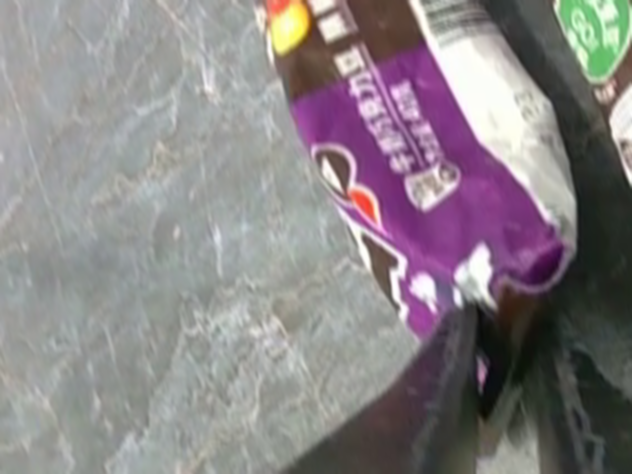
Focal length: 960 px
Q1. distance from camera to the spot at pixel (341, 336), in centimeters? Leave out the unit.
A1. 20.6

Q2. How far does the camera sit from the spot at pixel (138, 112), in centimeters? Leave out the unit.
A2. 27.5

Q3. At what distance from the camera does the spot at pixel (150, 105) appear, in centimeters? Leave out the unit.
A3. 27.1

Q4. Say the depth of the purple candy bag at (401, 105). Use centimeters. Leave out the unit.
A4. 14.8

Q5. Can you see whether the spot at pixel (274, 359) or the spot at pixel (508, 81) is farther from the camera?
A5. spot at pixel (274, 359)

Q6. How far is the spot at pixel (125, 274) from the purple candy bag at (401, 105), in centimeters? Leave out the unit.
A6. 15.1

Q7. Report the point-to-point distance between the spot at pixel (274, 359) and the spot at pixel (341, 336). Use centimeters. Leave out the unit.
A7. 2.5

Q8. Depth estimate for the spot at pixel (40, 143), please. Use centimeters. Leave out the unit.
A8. 32.6

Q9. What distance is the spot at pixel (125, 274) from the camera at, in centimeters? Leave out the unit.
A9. 28.1

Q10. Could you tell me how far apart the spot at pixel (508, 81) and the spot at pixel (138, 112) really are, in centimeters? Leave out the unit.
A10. 15.4

